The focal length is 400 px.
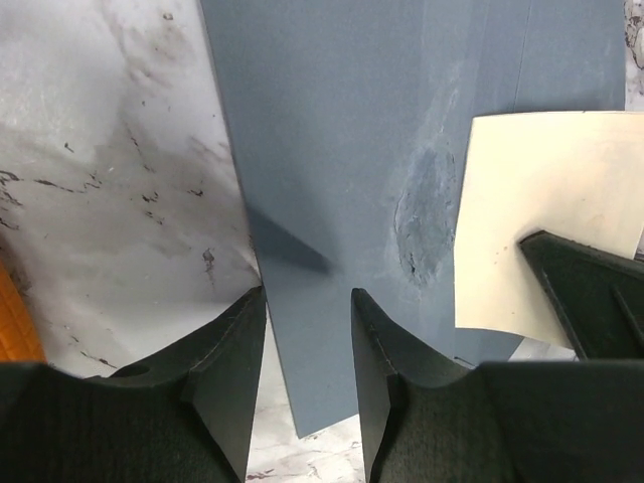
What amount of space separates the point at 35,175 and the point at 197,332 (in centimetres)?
6.2

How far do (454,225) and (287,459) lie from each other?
151 millimetres

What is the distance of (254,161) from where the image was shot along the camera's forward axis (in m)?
0.13

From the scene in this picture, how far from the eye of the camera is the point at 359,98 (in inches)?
5.04

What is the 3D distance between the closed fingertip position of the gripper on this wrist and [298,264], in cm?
1.3

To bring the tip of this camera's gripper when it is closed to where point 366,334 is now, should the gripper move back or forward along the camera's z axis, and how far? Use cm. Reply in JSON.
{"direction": "back", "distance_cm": 5.1}

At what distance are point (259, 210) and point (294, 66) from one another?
0.154ft

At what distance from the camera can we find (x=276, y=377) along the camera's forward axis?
17.7 cm

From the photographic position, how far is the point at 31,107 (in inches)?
3.88

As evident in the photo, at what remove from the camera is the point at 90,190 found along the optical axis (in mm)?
113

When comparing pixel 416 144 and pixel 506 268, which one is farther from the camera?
pixel 506 268

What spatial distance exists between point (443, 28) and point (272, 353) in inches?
5.45

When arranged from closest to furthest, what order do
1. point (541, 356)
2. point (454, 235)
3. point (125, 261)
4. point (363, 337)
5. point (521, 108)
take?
point (363, 337), point (125, 261), point (521, 108), point (454, 235), point (541, 356)

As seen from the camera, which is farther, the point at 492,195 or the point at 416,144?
the point at 492,195

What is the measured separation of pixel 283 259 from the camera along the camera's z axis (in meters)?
0.15

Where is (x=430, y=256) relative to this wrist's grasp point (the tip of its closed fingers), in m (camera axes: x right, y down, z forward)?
(0.053, -0.015, 0.025)

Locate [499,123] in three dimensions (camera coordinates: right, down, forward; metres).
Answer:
(0.067, -0.047, 0.151)

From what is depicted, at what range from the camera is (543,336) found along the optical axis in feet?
0.61

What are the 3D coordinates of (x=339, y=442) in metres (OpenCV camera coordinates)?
(0.008, 0.111, 0.222)

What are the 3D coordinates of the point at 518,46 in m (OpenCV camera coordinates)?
(0.070, -0.072, 0.141)

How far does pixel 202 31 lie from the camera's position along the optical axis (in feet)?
0.34

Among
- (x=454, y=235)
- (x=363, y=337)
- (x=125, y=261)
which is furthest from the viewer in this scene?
(x=454, y=235)

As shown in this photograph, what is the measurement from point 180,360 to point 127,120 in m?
0.07

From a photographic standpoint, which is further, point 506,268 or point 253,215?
point 506,268

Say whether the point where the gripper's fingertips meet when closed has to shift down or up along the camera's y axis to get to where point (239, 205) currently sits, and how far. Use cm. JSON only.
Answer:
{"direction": "up", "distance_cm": 3.2}

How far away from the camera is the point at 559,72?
15.3 centimetres

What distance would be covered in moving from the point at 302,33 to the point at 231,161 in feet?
0.14
